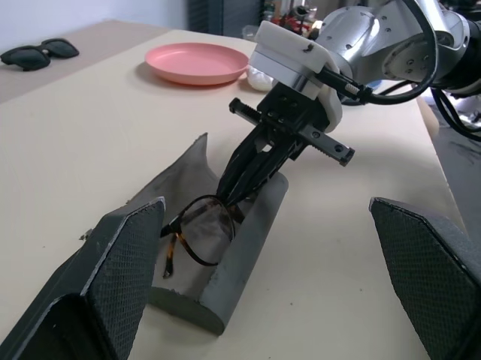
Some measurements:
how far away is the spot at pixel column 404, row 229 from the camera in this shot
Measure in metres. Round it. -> 0.08 metres
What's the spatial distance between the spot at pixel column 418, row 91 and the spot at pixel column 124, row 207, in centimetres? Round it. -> 20 centimetres
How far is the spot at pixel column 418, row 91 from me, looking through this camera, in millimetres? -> 198 millimetres
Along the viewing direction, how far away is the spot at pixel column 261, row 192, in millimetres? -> 252 millimetres
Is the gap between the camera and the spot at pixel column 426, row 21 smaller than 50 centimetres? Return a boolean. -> True
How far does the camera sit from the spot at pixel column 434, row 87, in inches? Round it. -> 12 inches
